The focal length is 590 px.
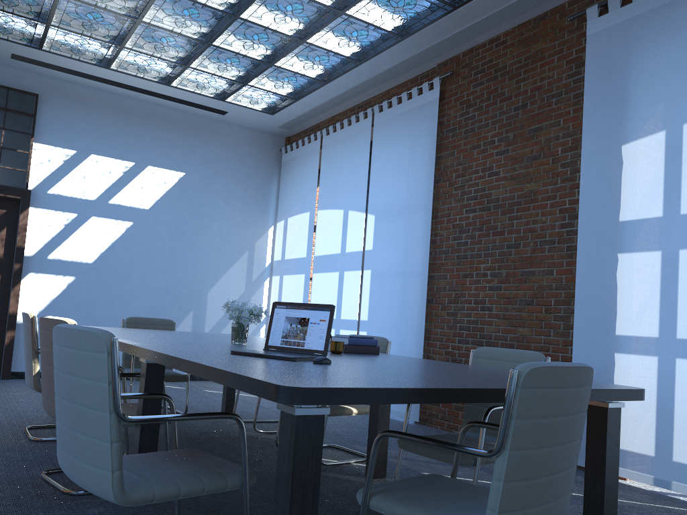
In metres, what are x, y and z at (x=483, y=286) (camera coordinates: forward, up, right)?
(5.78, -0.05, 1.36)

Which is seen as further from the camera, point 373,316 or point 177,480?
point 373,316

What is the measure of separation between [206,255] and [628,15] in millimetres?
6371

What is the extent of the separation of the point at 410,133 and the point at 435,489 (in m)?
5.29

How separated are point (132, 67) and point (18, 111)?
1.62 meters

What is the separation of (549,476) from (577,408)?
0.25 m

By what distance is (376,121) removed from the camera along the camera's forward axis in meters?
7.48

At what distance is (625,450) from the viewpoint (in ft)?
14.2

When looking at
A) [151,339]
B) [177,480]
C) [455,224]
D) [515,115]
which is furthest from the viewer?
[455,224]

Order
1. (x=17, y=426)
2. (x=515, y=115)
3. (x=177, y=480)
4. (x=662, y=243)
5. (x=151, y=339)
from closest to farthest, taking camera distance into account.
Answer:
(x=177, y=480) → (x=151, y=339) → (x=662, y=243) → (x=17, y=426) → (x=515, y=115)

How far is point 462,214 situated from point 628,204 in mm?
1870

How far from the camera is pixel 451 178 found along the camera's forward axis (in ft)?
20.7

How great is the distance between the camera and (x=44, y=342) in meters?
3.32

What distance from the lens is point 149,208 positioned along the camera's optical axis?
8.59 m

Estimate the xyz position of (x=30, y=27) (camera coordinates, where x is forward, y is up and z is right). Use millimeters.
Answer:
(6566, 2808, -3457)

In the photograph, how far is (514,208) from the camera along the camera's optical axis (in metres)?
5.55

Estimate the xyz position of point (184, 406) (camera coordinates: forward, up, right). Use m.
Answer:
(6.36, -1.34, -1.70)

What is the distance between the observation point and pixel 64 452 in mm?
2166

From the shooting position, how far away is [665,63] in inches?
172

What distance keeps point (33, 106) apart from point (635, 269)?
737 centimetres

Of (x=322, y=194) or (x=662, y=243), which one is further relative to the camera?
(x=322, y=194)

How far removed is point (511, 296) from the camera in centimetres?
547

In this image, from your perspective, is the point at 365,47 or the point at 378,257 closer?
the point at 365,47
